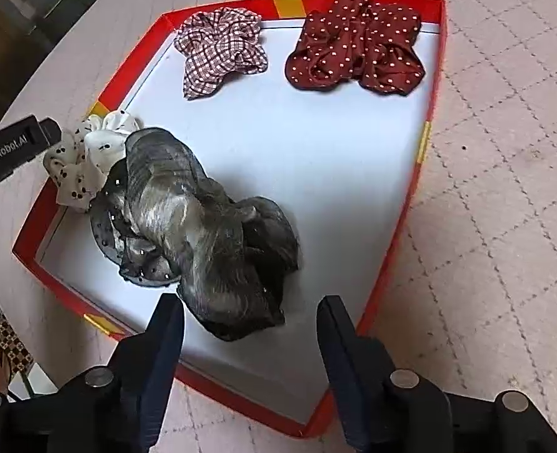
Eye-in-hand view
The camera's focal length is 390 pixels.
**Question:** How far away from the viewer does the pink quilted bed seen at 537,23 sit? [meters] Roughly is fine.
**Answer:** 0.20

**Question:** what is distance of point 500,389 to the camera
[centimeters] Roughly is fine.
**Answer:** 13

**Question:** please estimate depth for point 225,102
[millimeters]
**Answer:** 262

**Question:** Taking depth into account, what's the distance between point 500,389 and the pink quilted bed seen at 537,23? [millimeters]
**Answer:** 242

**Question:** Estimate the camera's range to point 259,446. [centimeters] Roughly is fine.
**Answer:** 16

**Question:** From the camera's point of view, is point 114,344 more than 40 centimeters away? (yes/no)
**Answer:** no

